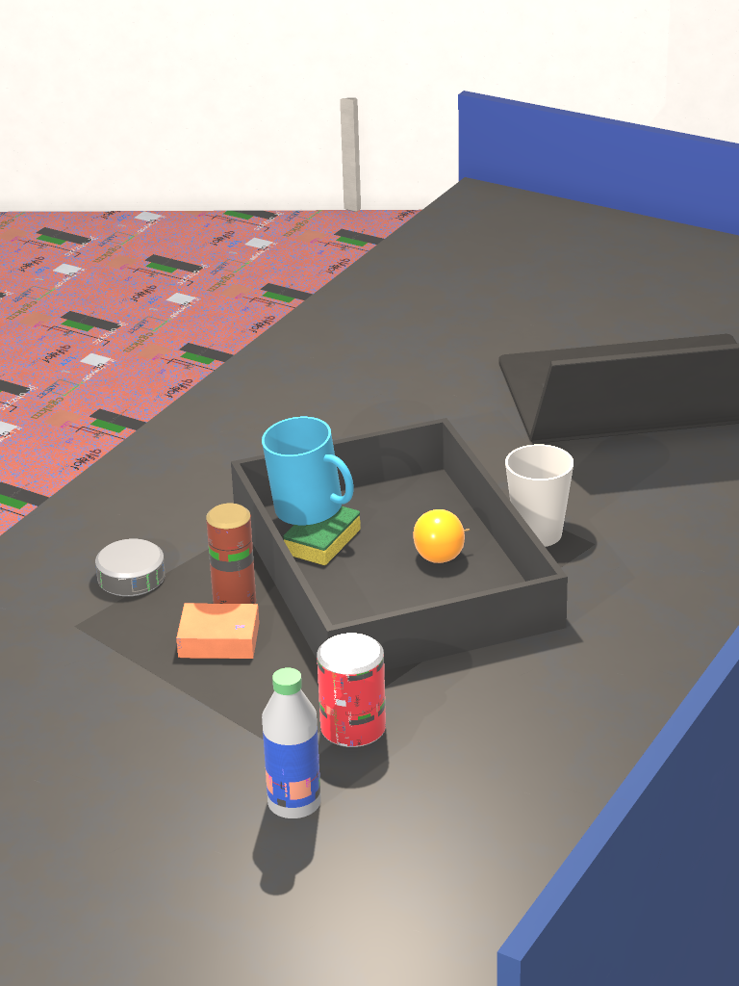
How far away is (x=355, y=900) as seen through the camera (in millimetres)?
2182

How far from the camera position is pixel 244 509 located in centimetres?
256.3

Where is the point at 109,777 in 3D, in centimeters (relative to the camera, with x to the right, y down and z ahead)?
(-28.8, 31.4, 235.8)

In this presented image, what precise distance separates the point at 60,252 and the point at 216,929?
3635 mm

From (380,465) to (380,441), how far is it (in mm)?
37

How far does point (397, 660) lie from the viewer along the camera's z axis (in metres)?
2.51

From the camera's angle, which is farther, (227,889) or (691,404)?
(691,404)

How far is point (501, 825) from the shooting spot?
2273 millimetres

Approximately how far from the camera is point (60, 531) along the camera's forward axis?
9.114 feet

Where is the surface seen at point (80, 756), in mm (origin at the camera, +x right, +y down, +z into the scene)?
(-324, 295, 2390)

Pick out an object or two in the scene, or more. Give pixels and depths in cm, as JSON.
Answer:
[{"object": "cup", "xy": [540, 487], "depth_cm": 265.6}]

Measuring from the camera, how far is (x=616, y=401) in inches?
112.13

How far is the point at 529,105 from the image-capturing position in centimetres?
356.4

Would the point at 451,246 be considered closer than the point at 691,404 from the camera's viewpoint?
No

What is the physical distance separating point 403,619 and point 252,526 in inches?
12.82

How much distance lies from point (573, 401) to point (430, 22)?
2.83 metres

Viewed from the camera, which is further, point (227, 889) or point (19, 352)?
point (19, 352)

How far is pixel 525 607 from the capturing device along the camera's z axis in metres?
2.53
